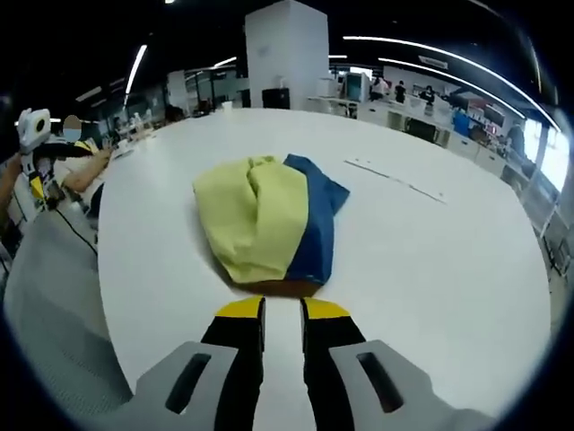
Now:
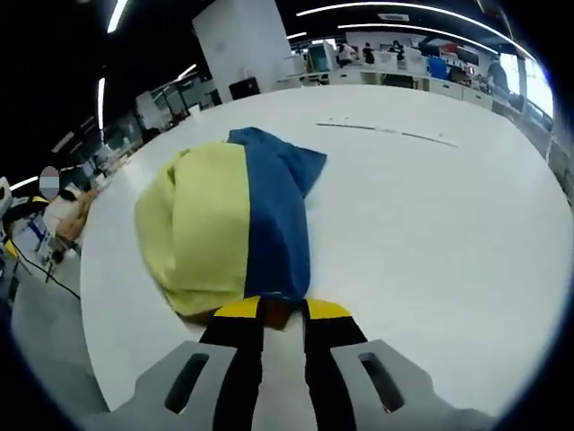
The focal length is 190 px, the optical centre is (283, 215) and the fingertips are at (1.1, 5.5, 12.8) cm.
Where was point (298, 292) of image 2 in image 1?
[325, 279]
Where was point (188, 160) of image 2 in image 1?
[264, 173]
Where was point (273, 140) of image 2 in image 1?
[318, 172]
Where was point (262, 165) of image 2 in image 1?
[316, 193]
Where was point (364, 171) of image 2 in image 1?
[374, 210]
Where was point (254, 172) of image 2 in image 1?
[312, 197]
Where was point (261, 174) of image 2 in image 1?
[316, 199]
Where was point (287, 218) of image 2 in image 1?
[326, 232]
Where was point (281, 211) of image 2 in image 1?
[324, 226]
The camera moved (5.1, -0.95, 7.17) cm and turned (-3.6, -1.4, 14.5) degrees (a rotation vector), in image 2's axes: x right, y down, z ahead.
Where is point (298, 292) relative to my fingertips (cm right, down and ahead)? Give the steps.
Same point in image 1: (325, 279)
Lens distortion: too large to triangulate
Depth by eye ≈ 11.9 cm
Right of the camera ≈ 1.0 cm
Down from the camera ≈ 5.1 cm
Offset = (right, down, depth) - fingertips = (1.0, 5.1, 11.9) - (1.1, 5.5, 12.8) = (-0.1, -0.4, -0.9) cm
Between the fingers? yes
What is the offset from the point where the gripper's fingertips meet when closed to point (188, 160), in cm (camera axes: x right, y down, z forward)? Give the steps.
Same point in image 1: (264, 173)
Lens distortion: too large to triangulate
Depth by eye ≈ 14.1 cm
Right of the camera ≈ -8.0 cm
Down from the camera ≈ -4.7 cm
Offset = (right, down, depth) - fingertips = (-8.0, -4.7, 14.1) - (1.1, 5.5, 12.8) = (-9.1, -10.2, 1.3) cm
Between the fingers? no
